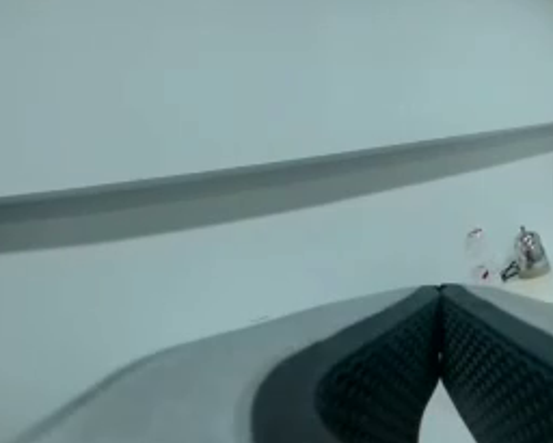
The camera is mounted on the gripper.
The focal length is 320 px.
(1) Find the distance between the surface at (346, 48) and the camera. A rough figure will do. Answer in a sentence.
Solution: The camera is 111 cm from the surface at (346, 48).
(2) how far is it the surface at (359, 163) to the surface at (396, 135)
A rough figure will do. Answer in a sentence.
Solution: I'd say 19 cm.
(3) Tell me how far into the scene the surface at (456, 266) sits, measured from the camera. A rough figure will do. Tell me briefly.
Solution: Roughly 124 cm from the viewpoint.
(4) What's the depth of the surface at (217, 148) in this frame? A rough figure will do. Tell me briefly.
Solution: Approximately 105 cm.
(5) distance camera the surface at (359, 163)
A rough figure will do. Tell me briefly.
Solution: Roughly 124 cm.
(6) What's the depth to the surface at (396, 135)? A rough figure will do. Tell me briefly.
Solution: Somewhere near 111 cm.
